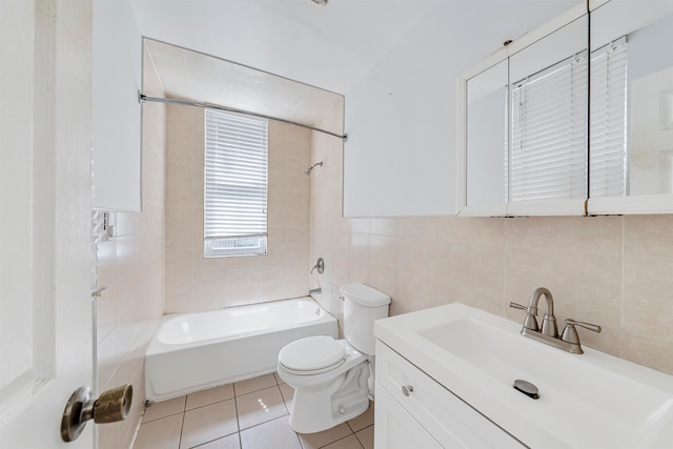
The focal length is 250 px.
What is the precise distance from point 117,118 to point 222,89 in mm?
1211

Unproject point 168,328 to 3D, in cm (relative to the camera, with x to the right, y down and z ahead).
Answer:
(-143, 89, 211)

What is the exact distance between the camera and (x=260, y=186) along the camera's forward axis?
2715 millimetres

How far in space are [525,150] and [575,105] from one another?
184 mm

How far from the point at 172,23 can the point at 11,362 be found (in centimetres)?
186

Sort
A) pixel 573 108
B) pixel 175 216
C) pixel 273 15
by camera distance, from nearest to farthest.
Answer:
pixel 573 108, pixel 273 15, pixel 175 216

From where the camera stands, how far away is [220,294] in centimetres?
251

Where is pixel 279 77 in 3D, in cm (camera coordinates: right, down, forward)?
(-45, -115, 194)

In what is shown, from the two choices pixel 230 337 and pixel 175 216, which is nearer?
pixel 230 337

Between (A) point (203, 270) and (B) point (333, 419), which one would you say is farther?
(A) point (203, 270)

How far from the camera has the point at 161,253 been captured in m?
2.20

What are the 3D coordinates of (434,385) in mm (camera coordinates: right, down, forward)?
(290, 474, 729)

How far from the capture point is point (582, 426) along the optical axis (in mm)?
516

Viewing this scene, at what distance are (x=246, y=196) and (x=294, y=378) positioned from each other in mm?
1870

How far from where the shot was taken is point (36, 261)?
0.30 meters

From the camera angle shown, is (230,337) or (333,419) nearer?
(333,419)

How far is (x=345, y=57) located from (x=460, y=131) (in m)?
1.06

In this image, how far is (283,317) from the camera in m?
2.64

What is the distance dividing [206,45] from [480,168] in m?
1.81

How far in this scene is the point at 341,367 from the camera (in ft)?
4.98

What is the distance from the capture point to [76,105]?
386 mm

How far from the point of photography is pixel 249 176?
267cm

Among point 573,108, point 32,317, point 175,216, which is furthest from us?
point 175,216
